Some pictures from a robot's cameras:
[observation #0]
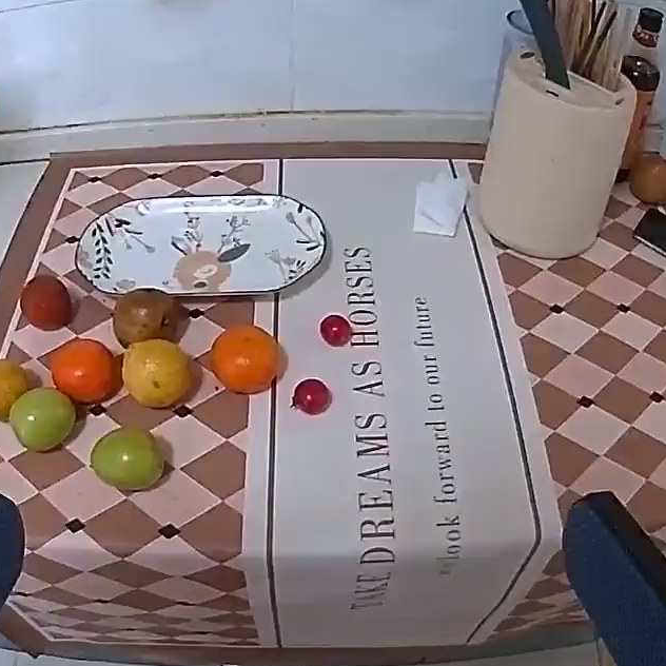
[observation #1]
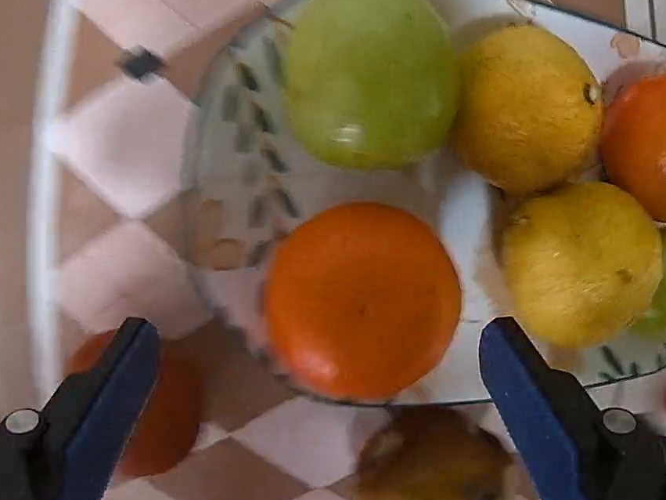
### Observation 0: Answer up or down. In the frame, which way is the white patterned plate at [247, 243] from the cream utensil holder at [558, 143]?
down

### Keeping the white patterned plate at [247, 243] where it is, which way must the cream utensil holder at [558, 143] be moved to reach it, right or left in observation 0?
left

